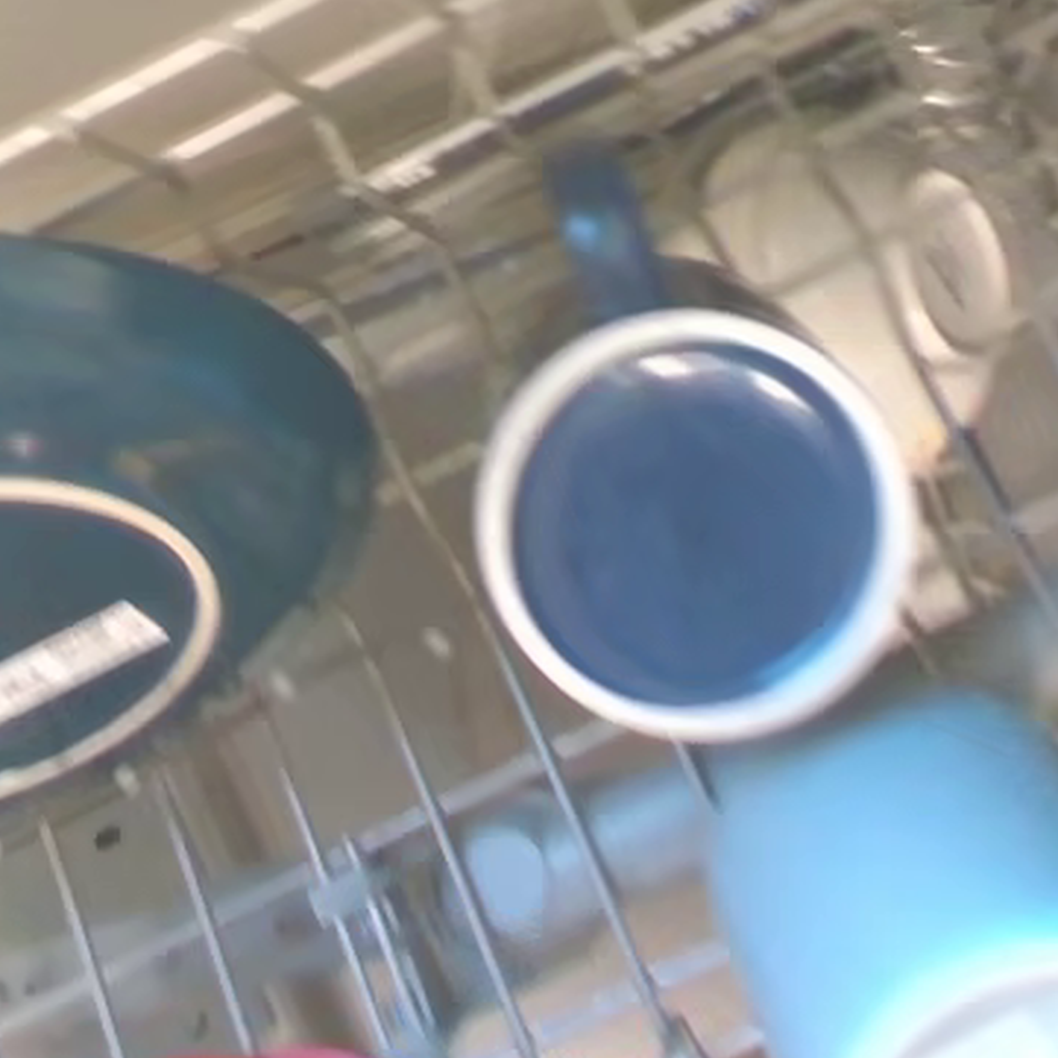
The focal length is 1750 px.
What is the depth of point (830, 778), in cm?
36.6
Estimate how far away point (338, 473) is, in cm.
39.0
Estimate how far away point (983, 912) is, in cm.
31.9
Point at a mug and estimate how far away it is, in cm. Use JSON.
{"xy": [696, 502], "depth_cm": 35.2}
